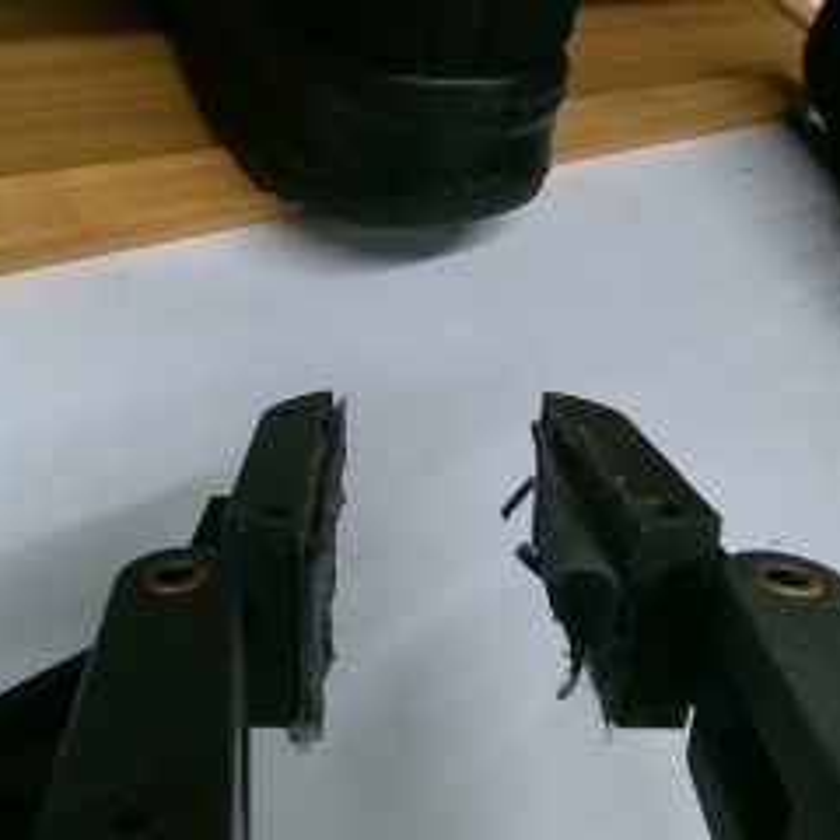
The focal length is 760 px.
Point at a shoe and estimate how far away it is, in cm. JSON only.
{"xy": [383, 99], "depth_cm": 16.4}
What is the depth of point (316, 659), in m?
0.082
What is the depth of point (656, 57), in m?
0.315
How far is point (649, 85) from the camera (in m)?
0.298
